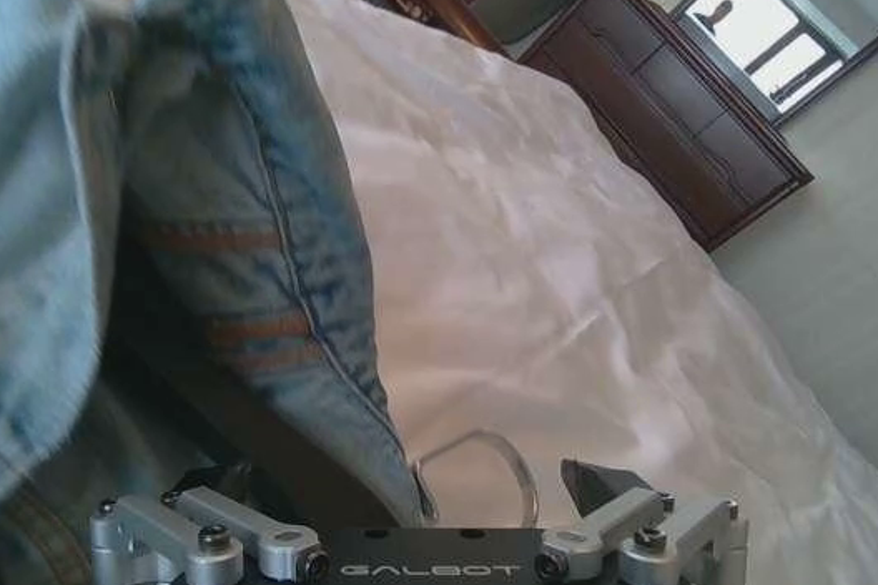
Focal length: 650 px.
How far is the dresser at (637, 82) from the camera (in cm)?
259.1
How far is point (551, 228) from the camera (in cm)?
65.3
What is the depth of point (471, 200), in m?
0.558
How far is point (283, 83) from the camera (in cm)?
19.7
